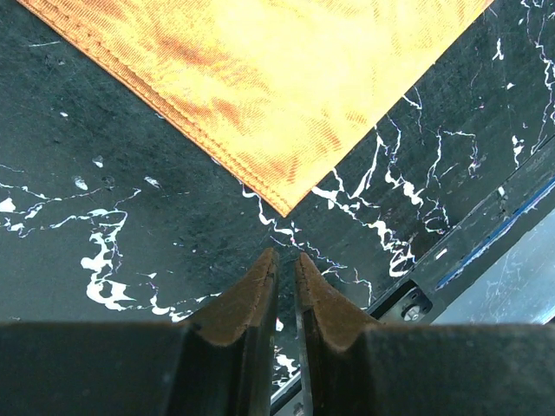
### 10cm — is the spot at pixel (x=94, y=211) closer than that to the camera? Reply YES or NO.
NO

### Given the spot at pixel (x=139, y=111) and the spot at pixel (x=249, y=393), return the one farther from the camera.
The spot at pixel (x=139, y=111)

### What's the z-distance of the spot at pixel (x=449, y=348) from the camera? In centimeters, please.
Approx. 3.1cm

### Estimate the distance that separates the spot at pixel (x=249, y=393) and the spot at pixel (x=450, y=178). In centimeters, please.
Approx. 25.7cm

### Okay, the spot at pixel (x=450, y=178) versus the spot at pixel (x=176, y=104): which one's closer to the camera?
The spot at pixel (x=176, y=104)

### Depth of the spot at pixel (x=119, y=164) from the viewer? In centimeters, please.
Approx. 16.0cm

